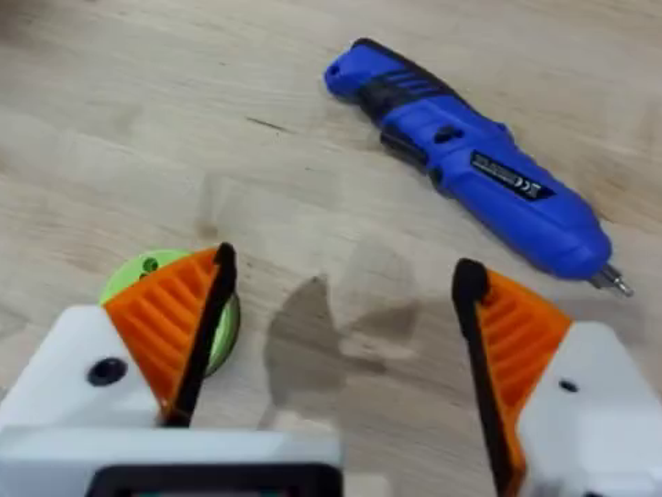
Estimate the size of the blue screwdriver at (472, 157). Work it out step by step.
Real size: about 21.9 cm
Endpoints: (342, 53), (621, 277)
Size in the image = sqrt((621 - 342)^2 + (277 - 53)^2) = 358 px
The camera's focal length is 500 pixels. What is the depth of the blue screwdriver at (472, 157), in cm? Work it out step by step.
Distance from the camera = focal length * real size / size in the image = 500 * 21.9 / 358 = 30.6 cm
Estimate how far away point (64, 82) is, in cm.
37.5
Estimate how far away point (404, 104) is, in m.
0.31
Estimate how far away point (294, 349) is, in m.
0.32
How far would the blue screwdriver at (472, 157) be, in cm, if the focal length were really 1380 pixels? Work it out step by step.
Distance from the camera = focal length * real size / size in the image = 1380 * 21.9 / 358 = 84.4 cm
